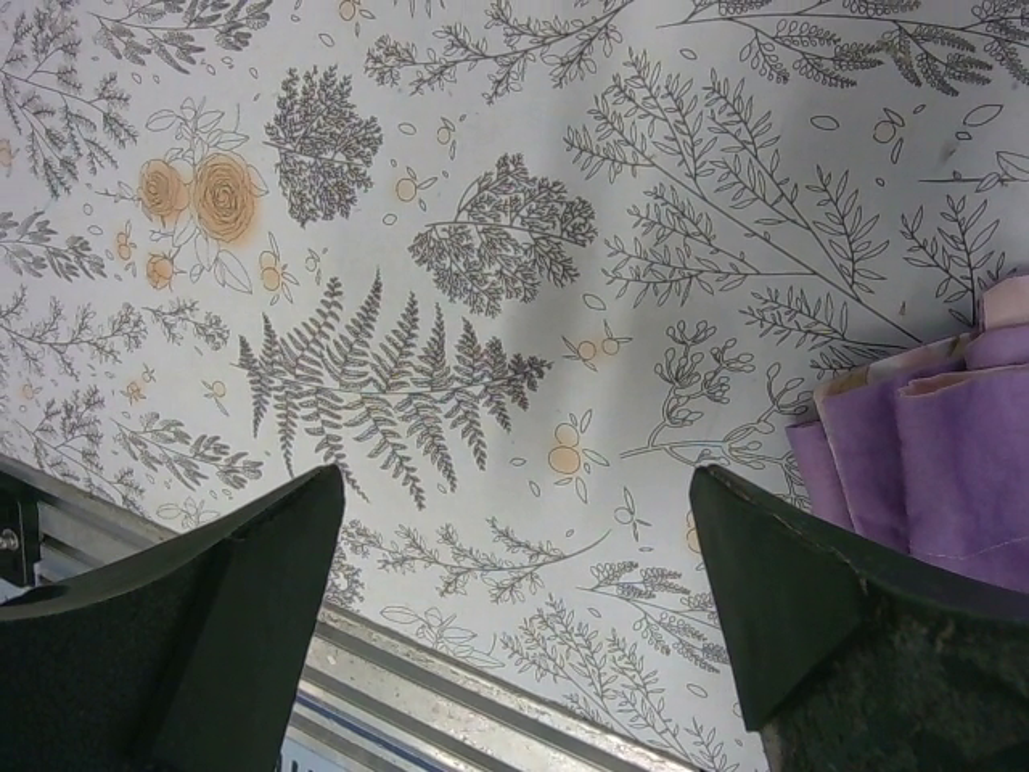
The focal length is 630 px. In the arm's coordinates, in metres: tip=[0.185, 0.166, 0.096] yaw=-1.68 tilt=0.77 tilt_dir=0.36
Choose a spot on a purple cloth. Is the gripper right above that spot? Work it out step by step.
Purple cloth: at (809, 443)
Going straight down, the gripper lands at: (619, 400)
Gap right in the image ≈ 0.064 m
Gap up in the image ≈ -0.007 m
Image right, in the arm's axes = (cos(yaw), sin(yaw)) = (cos(-1.68), sin(-1.68)) = (-0.109, -0.994)
Image up, in the arm's axes = (-sin(yaw), cos(yaw)) = (0.994, -0.109)
Move = gap right × image right + gap up × image up = 0.064 × (-0.109, -0.994) + (-0.007) × (0.994, -0.109) = (-0.014, -0.063) m
Goal = tip + move = (0.185, 0.166) + (-0.014, -0.063) = (0.171, 0.103) m
Length of the move = √((-0.014)² + (-0.063)²) = 0.065 m
Lined up (within 0.02 m)? 0.065 ≥ 0.02, so no
